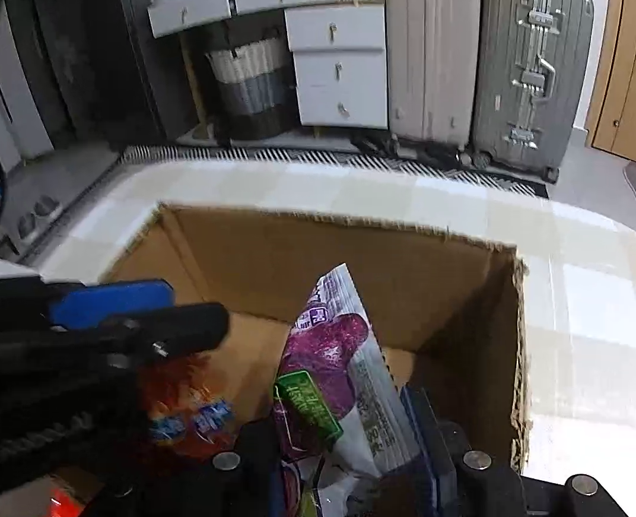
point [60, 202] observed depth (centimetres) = 179
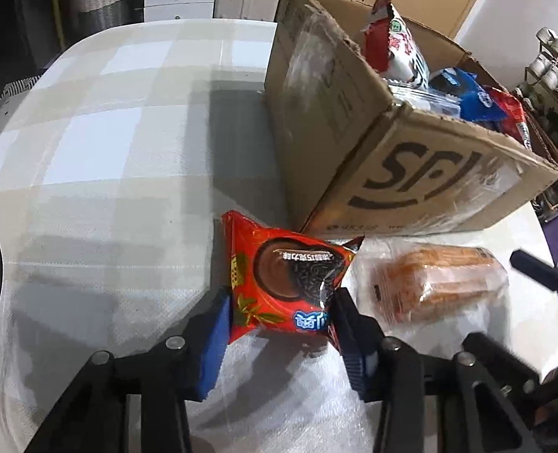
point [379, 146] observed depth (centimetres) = 9
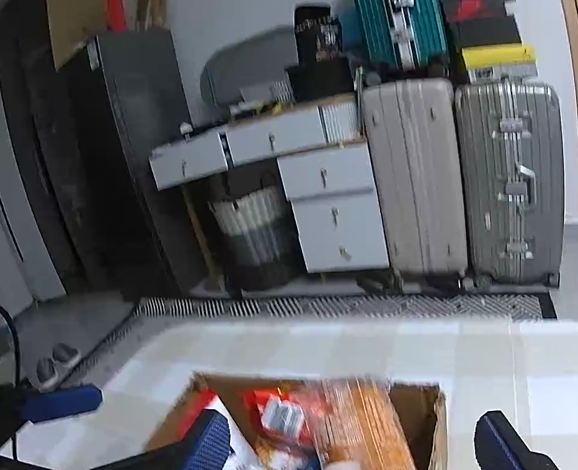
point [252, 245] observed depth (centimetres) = 202
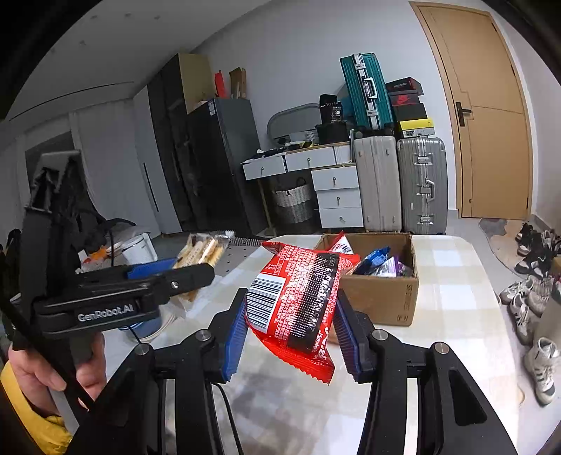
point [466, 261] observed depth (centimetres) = 45
